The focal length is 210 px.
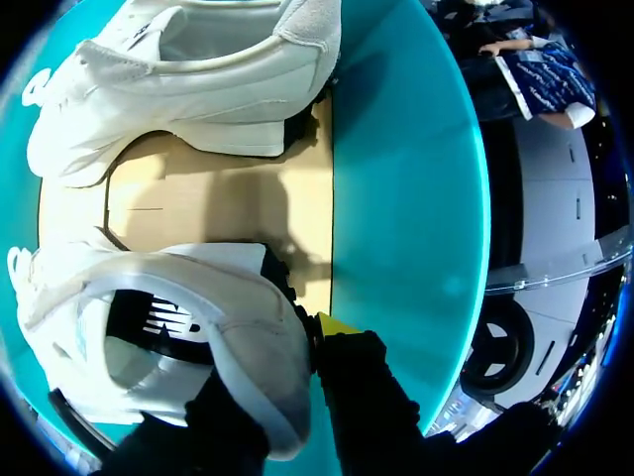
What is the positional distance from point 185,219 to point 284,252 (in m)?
0.09

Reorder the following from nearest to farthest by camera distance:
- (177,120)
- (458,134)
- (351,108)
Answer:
(458,134)
(177,120)
(351,108)

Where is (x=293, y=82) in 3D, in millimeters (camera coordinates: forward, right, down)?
(86, -8, -79)

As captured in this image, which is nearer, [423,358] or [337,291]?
[423,358]

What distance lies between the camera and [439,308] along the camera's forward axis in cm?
7.4

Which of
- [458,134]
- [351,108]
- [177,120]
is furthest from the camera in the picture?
[351,108]

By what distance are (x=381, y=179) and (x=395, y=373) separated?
0.11 metres

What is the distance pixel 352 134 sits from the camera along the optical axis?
145mm

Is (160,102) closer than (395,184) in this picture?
Yes

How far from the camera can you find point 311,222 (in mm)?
176

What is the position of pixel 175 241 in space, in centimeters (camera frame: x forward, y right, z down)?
(14.4, -10.8, 0.3)

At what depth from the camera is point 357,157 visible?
0.14m

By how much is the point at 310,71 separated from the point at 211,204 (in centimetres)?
11.9

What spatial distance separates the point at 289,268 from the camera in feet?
0.57

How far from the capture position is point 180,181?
14.2 cm

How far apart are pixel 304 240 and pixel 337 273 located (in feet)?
0.13

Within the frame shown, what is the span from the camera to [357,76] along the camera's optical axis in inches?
5.09

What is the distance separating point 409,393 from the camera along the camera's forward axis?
8.0cm

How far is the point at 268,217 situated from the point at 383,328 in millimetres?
117

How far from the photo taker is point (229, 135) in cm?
12.2

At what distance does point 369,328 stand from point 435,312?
59 millimetres

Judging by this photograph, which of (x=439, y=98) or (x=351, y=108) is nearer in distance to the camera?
(x=439, y=98)

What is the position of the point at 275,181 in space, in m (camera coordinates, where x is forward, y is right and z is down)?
(0.165, -0.028, -0.045)
